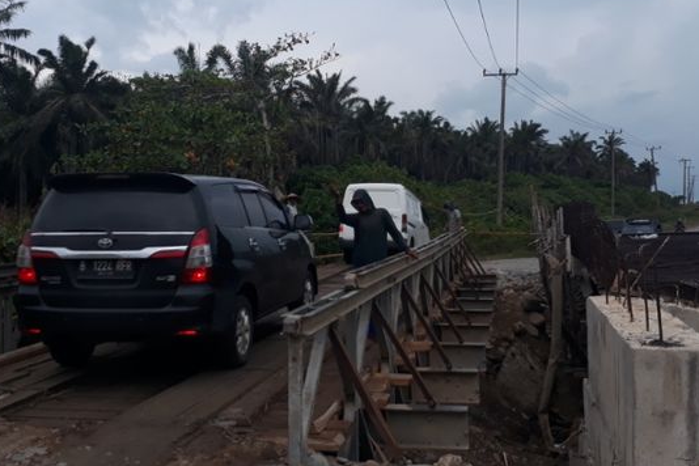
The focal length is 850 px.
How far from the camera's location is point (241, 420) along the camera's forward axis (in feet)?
19.2

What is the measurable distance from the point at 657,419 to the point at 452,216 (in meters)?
12.1

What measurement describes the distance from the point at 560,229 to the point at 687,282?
25.8 feet

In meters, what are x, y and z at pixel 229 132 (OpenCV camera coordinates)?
(-2.90, -2.42, 20.45)

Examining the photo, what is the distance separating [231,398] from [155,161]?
42.9 ft

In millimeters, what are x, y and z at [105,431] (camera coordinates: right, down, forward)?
(-1632, 1326, 5664)

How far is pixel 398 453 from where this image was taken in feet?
20.3

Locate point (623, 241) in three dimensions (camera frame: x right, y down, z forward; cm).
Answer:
(438, 14, 1354)

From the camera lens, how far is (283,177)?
2783cm

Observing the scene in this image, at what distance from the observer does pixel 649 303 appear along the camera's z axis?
6901 millimetres

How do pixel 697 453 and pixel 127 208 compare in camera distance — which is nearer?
pixel 697 453

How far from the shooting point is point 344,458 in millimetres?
5362

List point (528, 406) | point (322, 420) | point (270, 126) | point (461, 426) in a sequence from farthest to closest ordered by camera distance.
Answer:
point (270, 126)
point (528, 406)
point (461, 426)
point (322, 420)

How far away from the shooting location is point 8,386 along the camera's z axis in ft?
22.7

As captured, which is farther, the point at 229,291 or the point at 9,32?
the point at 9,32

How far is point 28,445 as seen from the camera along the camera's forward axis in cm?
541

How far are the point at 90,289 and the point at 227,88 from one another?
21677 mm

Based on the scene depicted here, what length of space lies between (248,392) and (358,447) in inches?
42.9

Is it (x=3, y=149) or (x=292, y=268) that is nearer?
(x=292, y=268)

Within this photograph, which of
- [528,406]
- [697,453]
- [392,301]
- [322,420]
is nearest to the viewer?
[697,453]

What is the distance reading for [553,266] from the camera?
1349 cm

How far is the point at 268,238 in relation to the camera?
8.41m

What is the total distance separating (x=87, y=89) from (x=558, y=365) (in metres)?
37.2
